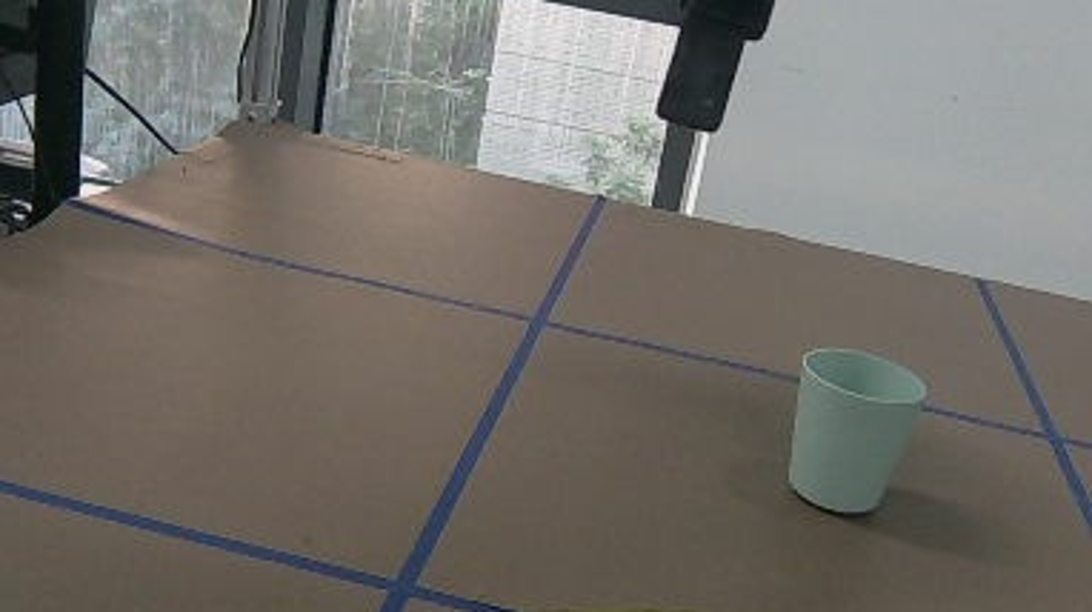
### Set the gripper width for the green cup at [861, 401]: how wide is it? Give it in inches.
about 2.6 inches

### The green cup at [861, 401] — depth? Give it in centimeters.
about 79.1 centimeters

